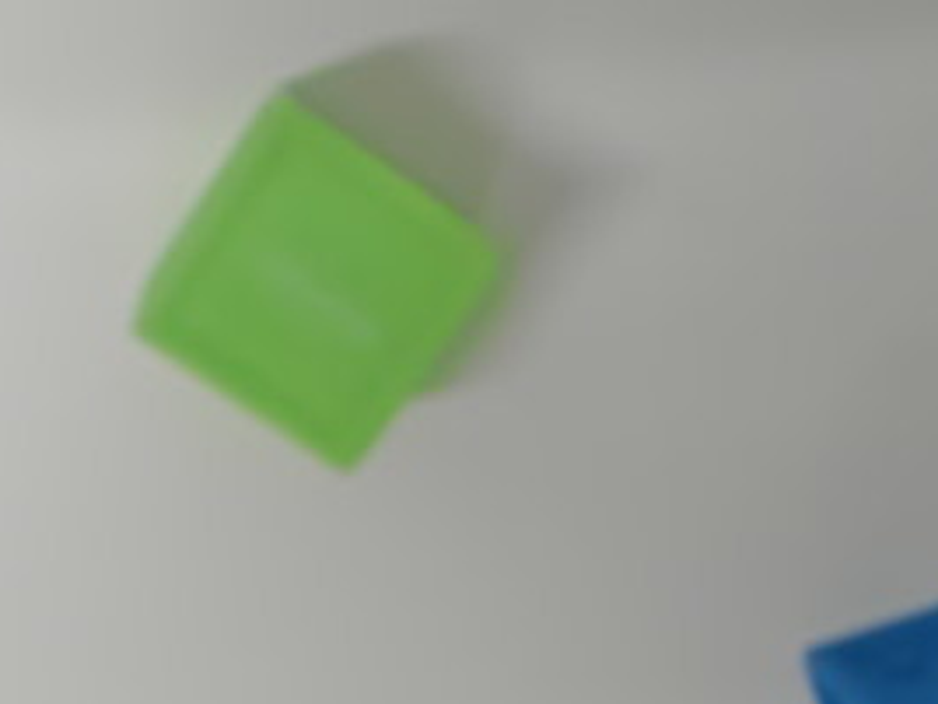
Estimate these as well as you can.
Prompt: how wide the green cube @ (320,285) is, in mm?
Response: Probably around 56 millimetres.

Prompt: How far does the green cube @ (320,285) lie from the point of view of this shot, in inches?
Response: Estimated at 14 inches.

